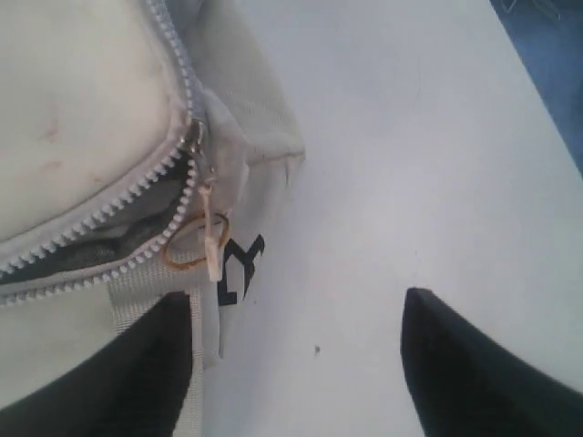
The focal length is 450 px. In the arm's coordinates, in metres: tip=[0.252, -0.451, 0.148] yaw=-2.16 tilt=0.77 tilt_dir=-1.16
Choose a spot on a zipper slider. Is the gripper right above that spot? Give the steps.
Zipper slider: pixel (194, 137)
Going straight down, the gripper lands at: (170, 320)
Error right in the picture ≈ -0.021 m, after correcting for the viewing angle (in raw pixels, the point is right of the landing spot)
Error up in the picture ≈ 0.060 m
Picture right, in the arm's axes = (cos(yaw), sin(yaw)) = (cos(-2.16), sin(-2.16)) = (-0.556, -0.831)
Picture up, in the arm's axes = (-sin(yaw), cos(yaw)) = (0.831, -0.556)
Move = error right × picture right + error up × picture up = -0.021 × (-0.556, -0.831) + 0.060 × (0.831, -0.556) = (0.062, -0.016) m
Target = tip + move = (0.252, -0.451) + (0.062, -0.016) = (0.314, -0.467) m
Length of the move = √(0.062² + (-0.016)²) = 0.064 m
Lined up (within 0.02 m)? 0.064 ≥ 0.02, so no
